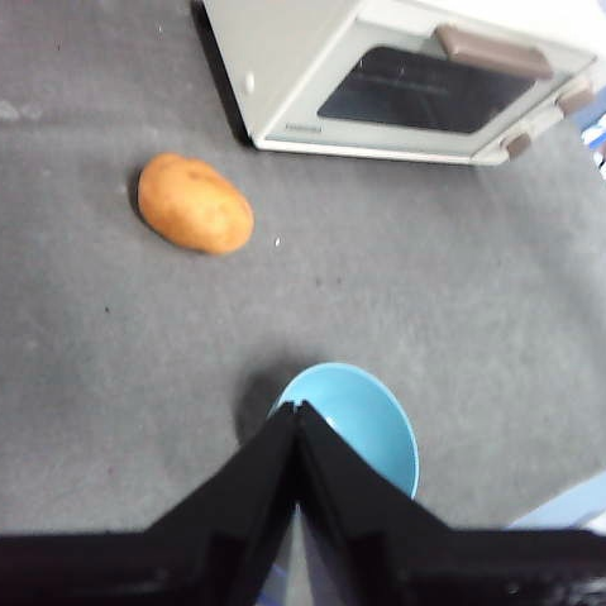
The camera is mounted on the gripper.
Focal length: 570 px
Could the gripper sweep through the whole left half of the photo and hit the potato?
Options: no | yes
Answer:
yes
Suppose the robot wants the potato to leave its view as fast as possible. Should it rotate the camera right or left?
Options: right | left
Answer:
right
